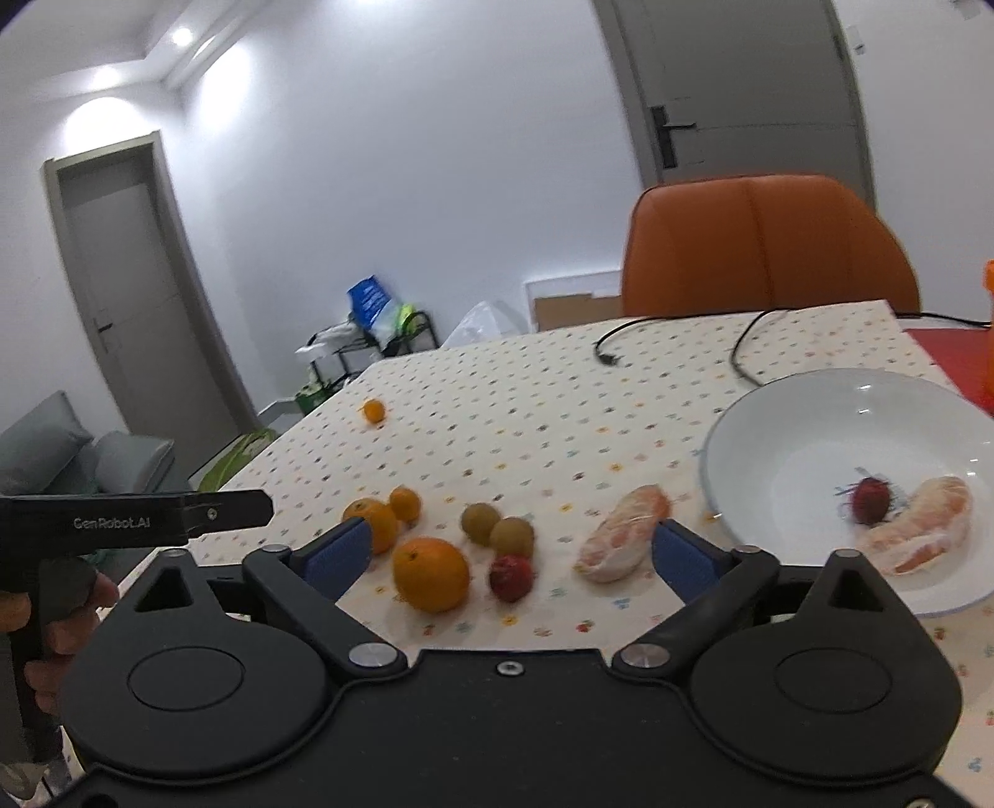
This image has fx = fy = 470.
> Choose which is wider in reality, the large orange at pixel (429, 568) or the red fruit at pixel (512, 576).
large orange
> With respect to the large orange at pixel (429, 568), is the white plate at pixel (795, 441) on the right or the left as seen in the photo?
right
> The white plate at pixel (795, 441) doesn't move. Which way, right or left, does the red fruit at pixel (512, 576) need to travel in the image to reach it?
right
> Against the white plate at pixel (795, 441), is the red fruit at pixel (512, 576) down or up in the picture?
down
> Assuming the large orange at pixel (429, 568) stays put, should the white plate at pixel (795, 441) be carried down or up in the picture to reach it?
down
